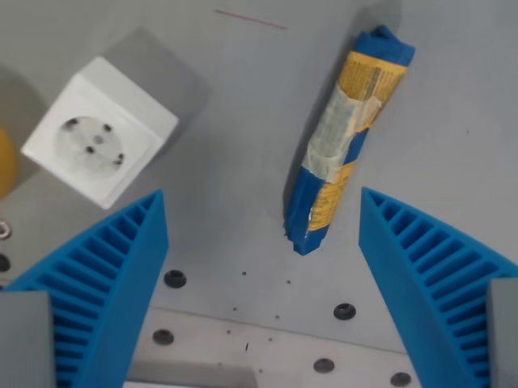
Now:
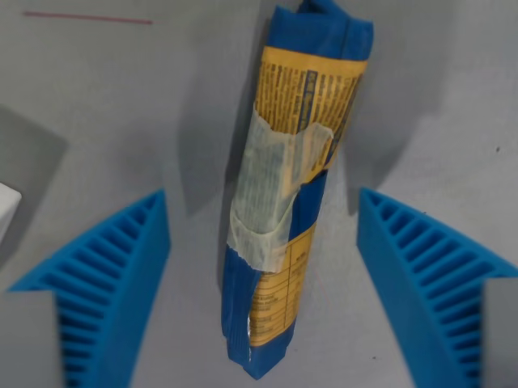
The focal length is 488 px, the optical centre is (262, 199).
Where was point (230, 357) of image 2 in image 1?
[289, 239]
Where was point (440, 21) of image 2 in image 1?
[446, 53]
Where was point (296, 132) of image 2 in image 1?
[363, 100]
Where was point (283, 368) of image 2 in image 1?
[310, 263]
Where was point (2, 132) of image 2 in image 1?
[179, 78]
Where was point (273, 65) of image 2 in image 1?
[354, 62]
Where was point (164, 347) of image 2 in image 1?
[237, 237]
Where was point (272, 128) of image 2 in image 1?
[348, 96]
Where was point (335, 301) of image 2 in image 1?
[353, 220]
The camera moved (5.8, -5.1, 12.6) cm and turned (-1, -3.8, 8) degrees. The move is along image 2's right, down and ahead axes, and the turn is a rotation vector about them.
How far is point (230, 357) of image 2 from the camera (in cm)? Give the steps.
Same point in image 1: (289, 239)
Lens distortion: small
Without the rotation = (289, 239) rotated by (1, 3.8, -8) degrees = (326, 224)
Shift in y = 224 − 357 = -133 px
Pixels from centre = 224 − 199 = 25 px
Depth = (focal length × move down − pixels from centre × move ahead) / shift = (488 × (-5.1) − 25 × 12.6) / (-133) = (-2488.8 − 315) / (-133) = -2803.8 / (-133) = 21.1 cm
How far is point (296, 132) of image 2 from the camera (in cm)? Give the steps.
Same point in image 1: (363, 100)
Lens distortion: small
Without the rotation = (363, 100) rotated by (1, 3.8, -8) degrees = (382, 74)
Shift in x = 382 − 296 = 86 px
Pixels from centre = 382 − 262 = 120 px
Depth = (focal length × move right − pixels from centre × move ahead) / shift = (488 × 5.8 − 120 × 12.6) / 86 = (2830.4 − 1512) / 86 = 1318.4 / 86 = 15.3 cm
